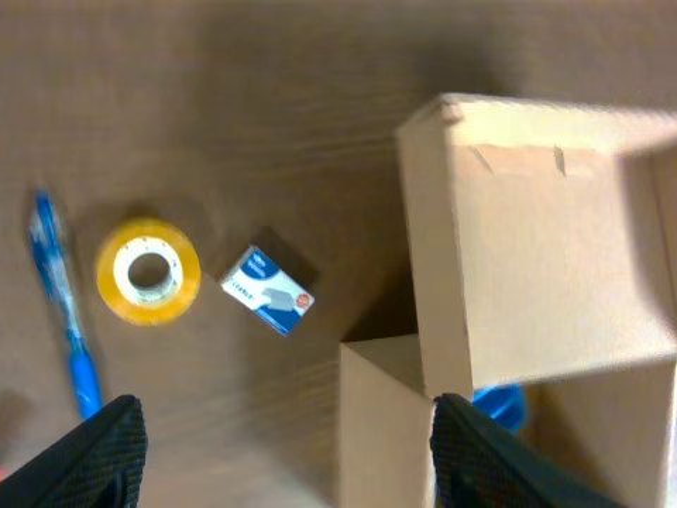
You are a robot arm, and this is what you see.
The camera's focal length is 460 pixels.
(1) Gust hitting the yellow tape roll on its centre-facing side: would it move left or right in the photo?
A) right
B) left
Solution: B) left
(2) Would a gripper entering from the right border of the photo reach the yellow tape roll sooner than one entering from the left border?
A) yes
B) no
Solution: B) no
